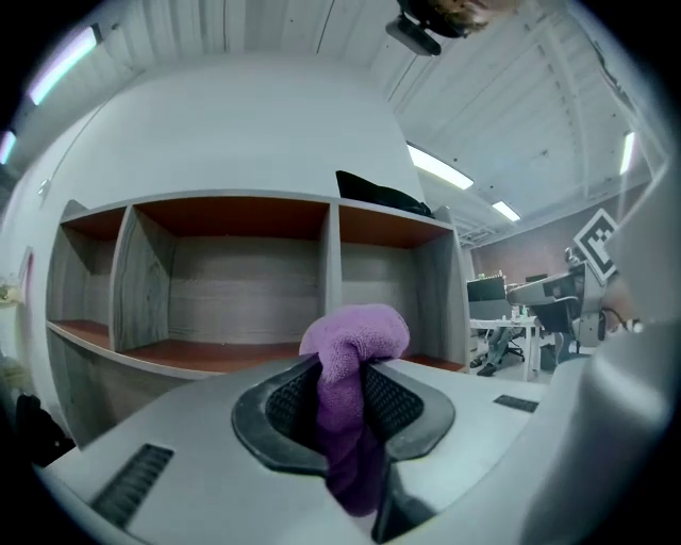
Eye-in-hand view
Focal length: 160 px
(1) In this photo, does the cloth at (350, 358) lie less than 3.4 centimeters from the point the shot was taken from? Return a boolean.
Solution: False
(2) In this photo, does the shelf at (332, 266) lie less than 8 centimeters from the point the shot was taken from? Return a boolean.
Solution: False
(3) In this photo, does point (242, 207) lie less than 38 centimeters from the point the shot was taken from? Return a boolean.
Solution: True
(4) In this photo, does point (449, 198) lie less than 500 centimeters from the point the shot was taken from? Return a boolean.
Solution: True
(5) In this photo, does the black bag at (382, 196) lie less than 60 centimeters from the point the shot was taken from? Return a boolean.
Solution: True
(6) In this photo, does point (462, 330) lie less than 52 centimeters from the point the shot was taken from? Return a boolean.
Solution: True
